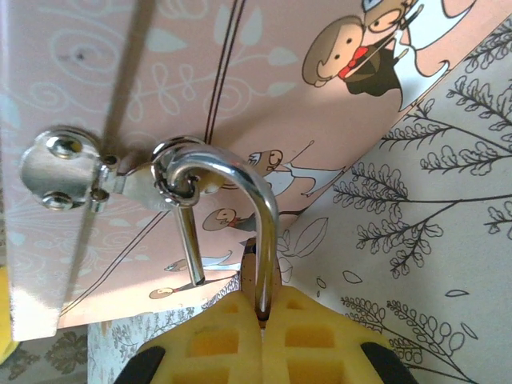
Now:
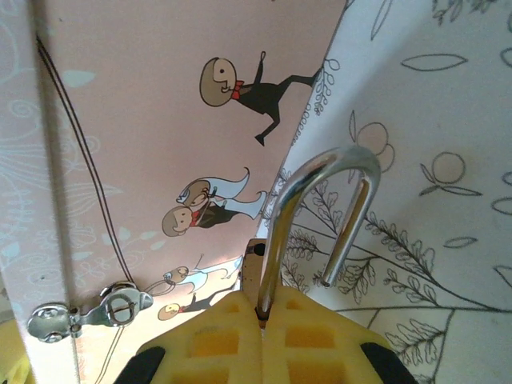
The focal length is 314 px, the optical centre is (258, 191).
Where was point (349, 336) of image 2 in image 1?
on the gripper
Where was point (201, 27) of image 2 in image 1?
out of view
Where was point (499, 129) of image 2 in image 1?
out of view
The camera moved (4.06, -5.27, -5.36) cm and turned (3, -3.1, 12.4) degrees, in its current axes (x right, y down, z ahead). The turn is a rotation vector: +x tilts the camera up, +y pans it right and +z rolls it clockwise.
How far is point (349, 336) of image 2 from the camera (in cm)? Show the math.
Same point in image 1: it moves with the camera, so can't triangulate
Estimated depth ≈ 6.5 cm
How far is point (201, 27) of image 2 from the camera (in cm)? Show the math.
Same point in image 1: out of view, so can't triangulate
Estimated depth ≈ 6.8 cm
